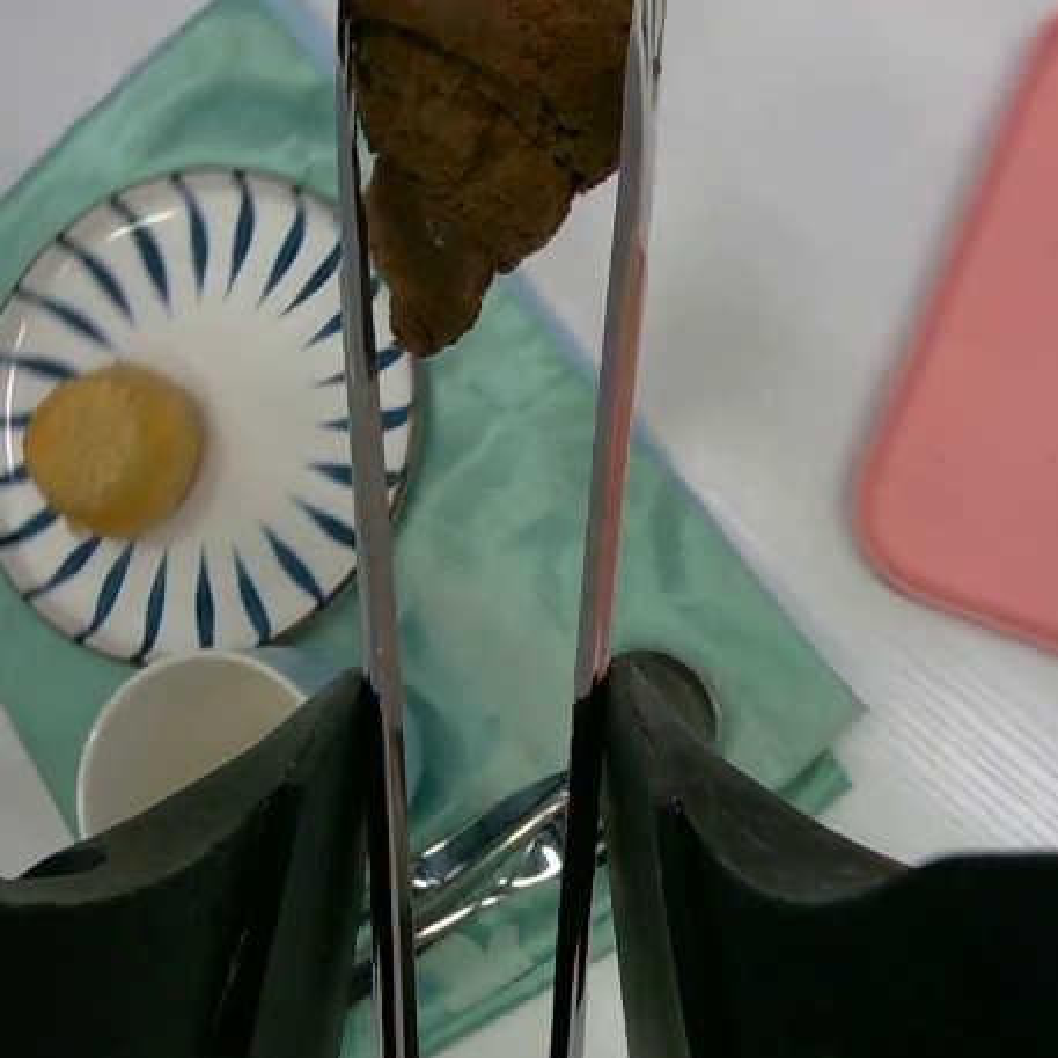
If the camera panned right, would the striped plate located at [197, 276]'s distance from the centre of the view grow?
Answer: Yes
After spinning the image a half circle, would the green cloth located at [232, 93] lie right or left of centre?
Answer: Right
